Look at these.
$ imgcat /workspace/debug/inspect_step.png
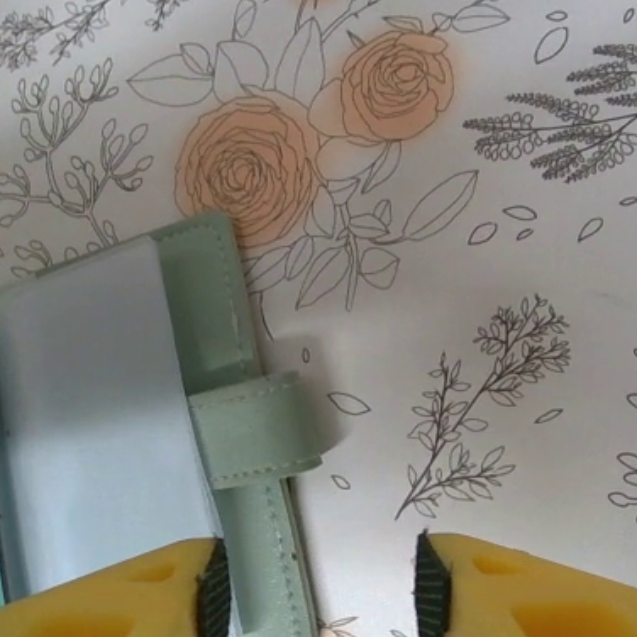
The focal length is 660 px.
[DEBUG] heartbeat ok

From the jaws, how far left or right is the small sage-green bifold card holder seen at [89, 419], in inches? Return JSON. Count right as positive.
{"right_in": -2.3}
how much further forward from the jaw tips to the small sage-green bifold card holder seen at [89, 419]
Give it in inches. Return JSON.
{"result_in": 2.8}
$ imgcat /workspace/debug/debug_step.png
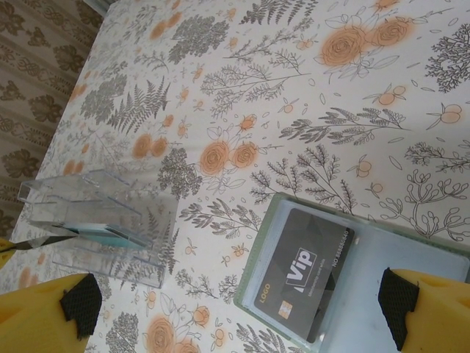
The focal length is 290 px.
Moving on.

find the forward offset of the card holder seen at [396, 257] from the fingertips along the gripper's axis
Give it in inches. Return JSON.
{"result_in": 2.9}
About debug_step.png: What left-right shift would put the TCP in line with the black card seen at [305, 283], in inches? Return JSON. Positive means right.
{"right_in": 2.0}
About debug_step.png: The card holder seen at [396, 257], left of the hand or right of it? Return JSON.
{"result": "right"}
